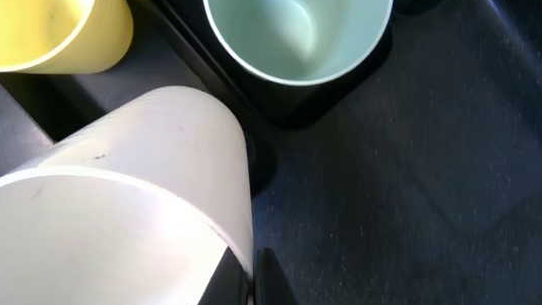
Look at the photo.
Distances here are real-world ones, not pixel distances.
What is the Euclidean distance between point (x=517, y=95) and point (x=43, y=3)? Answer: Roughly 0.304 m.
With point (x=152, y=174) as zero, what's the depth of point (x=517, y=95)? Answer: Roughly 0.164 m.
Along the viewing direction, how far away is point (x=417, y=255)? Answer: Roughly 0.245 m.
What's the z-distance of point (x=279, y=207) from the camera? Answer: Roughly 0.225 m.
